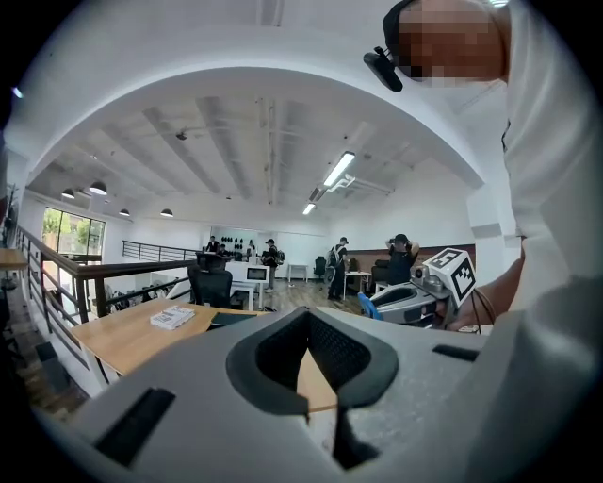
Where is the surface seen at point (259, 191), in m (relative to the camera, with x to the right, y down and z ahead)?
(-1.779, -1.942, 5.509)

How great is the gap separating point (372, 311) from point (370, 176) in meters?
3.713

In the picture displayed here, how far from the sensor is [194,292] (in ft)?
4.050

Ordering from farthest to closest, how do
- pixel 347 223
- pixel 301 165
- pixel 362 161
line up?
pixel 347 223 > pixel 301 165 > pixel 362 161

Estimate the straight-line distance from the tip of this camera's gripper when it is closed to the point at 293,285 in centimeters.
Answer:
545.4

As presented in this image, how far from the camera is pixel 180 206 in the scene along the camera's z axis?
202.19 inches

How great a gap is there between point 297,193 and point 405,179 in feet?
11.875

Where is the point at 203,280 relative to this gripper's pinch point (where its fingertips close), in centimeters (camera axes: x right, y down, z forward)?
(-100.0, 35.8, 111.8)

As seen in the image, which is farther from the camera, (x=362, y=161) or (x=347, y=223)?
(x=347, y=223)

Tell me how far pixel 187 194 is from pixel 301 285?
6.359 meters

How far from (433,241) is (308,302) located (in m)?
3.014

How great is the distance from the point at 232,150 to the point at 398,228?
439.9cm

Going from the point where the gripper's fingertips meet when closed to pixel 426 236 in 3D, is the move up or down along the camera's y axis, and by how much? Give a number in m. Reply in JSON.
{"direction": "up", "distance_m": 0.112}

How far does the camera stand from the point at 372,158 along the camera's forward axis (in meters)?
2.544

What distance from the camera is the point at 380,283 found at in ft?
7.948

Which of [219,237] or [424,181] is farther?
[219,237]

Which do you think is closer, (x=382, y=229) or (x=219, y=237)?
(x=382, y=229)

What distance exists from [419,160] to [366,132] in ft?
4.302

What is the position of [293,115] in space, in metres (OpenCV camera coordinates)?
(-0.168, -2.142, 1.999)

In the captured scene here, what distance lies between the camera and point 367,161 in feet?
8.713

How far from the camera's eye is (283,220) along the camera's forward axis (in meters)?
5.986

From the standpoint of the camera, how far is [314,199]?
413.4 cm

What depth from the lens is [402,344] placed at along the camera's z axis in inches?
1.74

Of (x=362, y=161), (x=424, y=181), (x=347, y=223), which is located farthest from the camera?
(x=347, y=223)

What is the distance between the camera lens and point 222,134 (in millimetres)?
2469

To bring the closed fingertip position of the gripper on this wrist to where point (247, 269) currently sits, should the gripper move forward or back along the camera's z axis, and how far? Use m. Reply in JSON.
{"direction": "forward", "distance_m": 1.760}

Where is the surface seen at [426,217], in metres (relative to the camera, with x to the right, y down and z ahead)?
(2.255, -0.406, 2.120)
